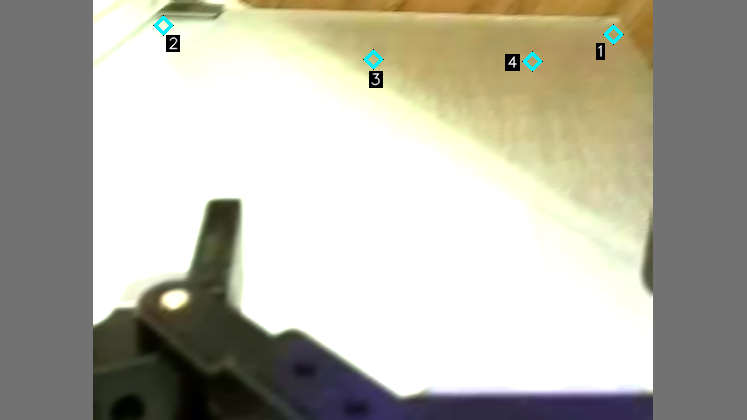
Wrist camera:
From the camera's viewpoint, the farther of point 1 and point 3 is point 1.
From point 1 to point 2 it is 586mm.
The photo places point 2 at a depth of 704mm.
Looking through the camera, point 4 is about 857mm away.
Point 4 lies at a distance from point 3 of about 204mm.
